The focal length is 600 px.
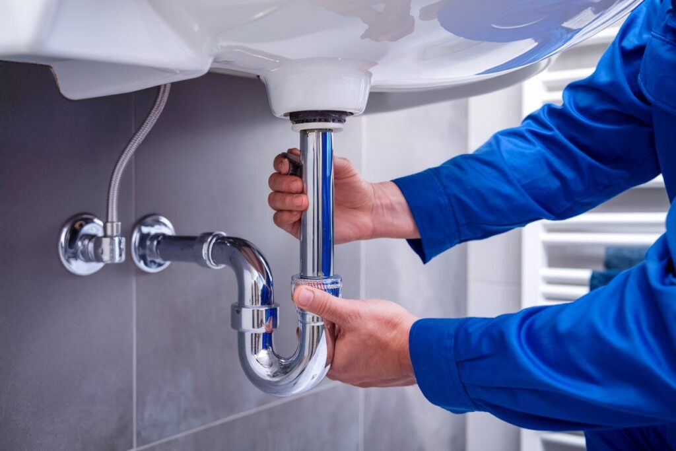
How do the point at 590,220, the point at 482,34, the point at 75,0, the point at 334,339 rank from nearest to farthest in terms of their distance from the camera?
the point at 75,0 < the point at 482,34 < the point at 334,339 < the point at 590,220

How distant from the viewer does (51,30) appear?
35 centimetres

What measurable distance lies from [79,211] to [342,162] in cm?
30

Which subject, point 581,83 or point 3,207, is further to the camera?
point 581,83

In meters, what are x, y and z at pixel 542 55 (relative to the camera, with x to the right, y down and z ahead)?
(0.19, -0.16, 0.57)

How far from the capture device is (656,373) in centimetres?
45

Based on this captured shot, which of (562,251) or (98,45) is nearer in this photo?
(98,45)

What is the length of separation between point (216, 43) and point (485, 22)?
198 millimetres

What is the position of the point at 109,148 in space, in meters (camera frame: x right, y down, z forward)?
(-0.26, -0.09, 0.69)

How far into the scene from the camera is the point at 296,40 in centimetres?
43

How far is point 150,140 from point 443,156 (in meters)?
0.75

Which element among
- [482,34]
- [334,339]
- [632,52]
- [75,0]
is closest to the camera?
[75,0]

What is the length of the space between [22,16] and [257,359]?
1.19 ft

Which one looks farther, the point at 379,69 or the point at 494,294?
the point at 494,294

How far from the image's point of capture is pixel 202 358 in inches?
32.1

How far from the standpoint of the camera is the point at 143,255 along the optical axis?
720 millimetres

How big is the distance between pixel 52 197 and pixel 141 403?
277 mm

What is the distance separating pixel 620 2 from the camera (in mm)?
480

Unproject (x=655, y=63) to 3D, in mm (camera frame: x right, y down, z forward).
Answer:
(342, -174, 648)

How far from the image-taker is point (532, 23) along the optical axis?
46 centimetres

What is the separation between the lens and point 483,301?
1417 millimetres

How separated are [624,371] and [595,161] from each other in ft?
1.31

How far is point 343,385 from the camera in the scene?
107cm
